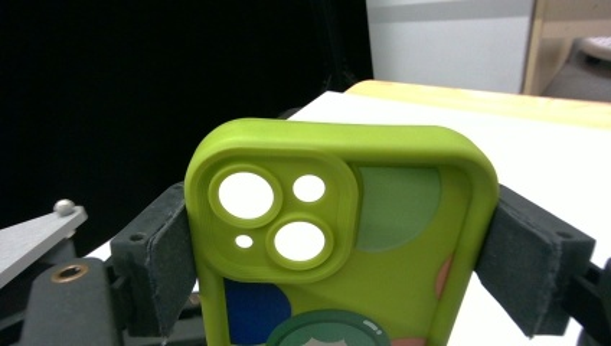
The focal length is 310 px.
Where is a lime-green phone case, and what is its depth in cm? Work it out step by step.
Location: (340, 209)
Edge pixels: (192, 232), (484, 232)
Size in the image = 484 − 192 = 292 px
Actual size ≈ 7.4 cm
Depth = focal length × actual size / size in the image = 310 × 7.4 / 292 = 7.9 cm
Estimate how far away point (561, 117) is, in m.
0.372
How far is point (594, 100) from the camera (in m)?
1.305
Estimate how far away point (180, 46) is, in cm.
103.3
